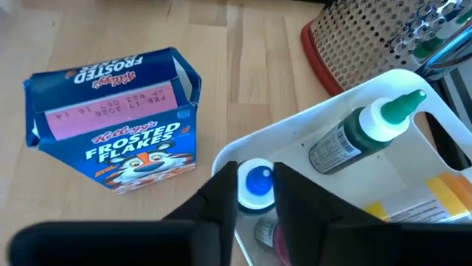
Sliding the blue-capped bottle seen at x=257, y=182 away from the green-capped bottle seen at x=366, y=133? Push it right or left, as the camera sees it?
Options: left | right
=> left
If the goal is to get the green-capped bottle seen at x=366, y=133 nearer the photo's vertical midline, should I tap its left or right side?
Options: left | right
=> right
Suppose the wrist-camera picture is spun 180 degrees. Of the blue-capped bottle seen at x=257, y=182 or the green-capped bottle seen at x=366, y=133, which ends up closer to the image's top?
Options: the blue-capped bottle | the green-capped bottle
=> the blue-capped bottle
